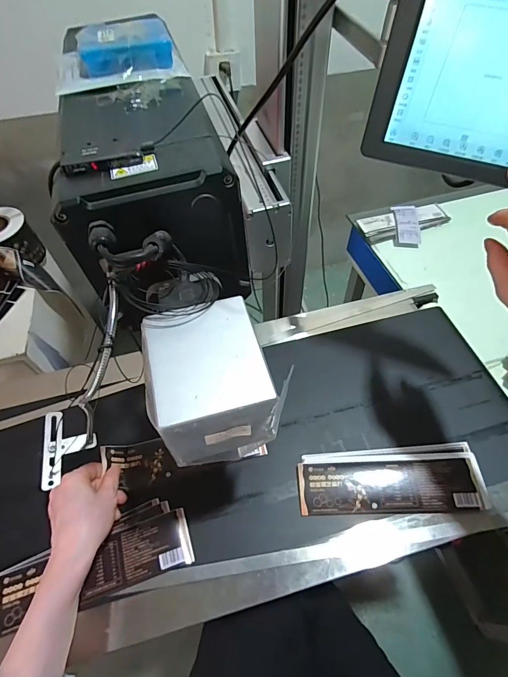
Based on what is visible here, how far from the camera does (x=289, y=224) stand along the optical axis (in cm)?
56.3

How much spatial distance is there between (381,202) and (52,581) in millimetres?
1380

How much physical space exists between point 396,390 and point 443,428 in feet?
0.269

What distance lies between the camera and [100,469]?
1.563ft

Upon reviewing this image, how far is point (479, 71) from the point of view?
315mm

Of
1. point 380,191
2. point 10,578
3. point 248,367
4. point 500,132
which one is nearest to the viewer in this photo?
point 248,367

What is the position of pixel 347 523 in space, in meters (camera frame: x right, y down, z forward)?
(0.119, 0.236, 0.455)

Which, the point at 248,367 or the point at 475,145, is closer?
the point at 248,367

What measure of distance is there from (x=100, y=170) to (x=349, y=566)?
20.14 inches

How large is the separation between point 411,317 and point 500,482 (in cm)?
28.8

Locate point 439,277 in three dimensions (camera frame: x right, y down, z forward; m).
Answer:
(0.408, -0.133, 0.787)

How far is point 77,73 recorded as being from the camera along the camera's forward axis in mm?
441

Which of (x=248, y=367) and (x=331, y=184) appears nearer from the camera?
(x=248, y=367)

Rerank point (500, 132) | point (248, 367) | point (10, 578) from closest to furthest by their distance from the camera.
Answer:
point (248, 367) < point (500, 132) < point (10, 578)

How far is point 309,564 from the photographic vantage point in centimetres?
43.1

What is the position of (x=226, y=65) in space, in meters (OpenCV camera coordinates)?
(-0.069, -0.682, 0.891)

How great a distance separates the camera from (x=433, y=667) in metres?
0.879

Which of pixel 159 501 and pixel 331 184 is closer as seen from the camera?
pixel 159 501

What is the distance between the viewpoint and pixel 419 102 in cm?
34.6

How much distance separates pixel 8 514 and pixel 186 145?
1.838ft

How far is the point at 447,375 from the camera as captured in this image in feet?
1.862

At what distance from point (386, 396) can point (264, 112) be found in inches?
19.53

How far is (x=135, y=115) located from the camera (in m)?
0.387
